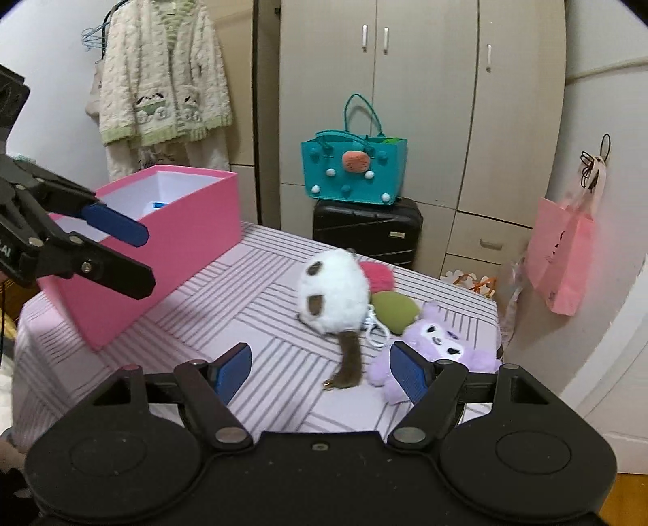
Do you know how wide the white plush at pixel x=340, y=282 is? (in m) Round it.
Around 0.07 m across.
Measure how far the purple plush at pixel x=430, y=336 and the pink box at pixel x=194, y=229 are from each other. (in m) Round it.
Best guess: 0.30 m.
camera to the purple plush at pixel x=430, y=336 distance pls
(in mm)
I'd say 254 mm.
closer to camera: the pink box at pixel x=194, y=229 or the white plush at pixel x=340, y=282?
The white plush is closest.
